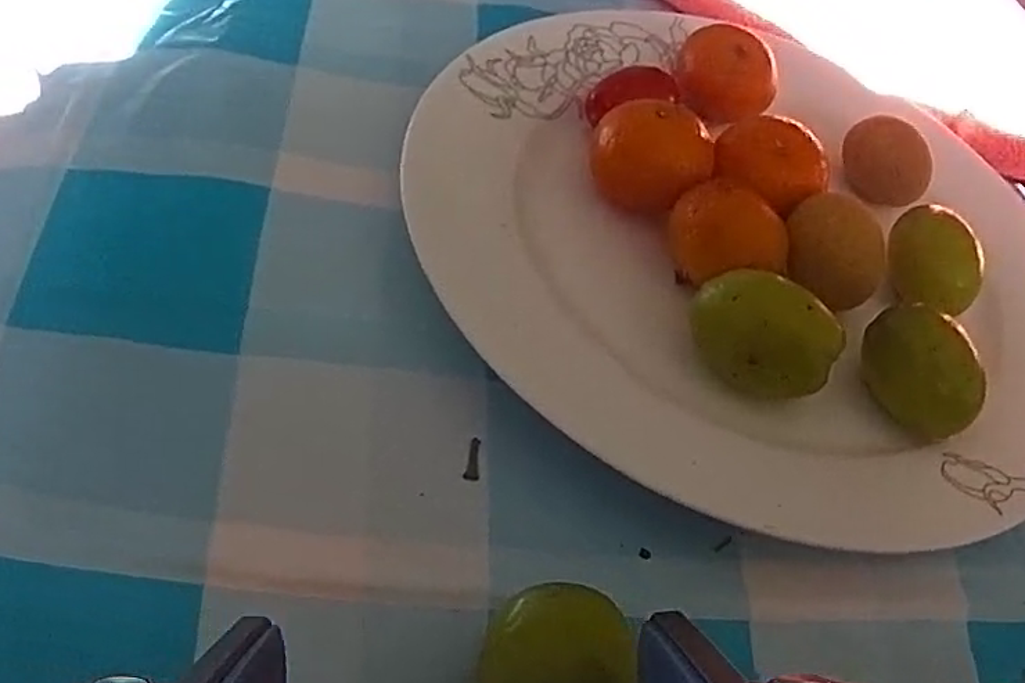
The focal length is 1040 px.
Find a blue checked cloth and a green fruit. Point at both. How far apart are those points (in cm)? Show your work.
Blue checked cloth: pixel (31, 348), depth ~ 21.9 cm
Green fruit: pixel (761, 329), depth ~ 22.8 cm
Difference in the image plane ~ 16.5 cm
Depth difference = 22.8 - 21.9 = 0.9 cm
Straight-line distance = sqrt(difference in the image plane**2 + depth difference**2) = sqrt(16.5**2 + 0.9**2) = 16.5 cm
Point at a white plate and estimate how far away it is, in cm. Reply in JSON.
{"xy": [561, 291], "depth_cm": 24.9}
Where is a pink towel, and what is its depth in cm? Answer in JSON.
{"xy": [884, 4], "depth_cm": 35.5}
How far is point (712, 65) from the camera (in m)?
0.29
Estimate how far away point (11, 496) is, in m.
0.20
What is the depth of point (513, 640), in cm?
17.6
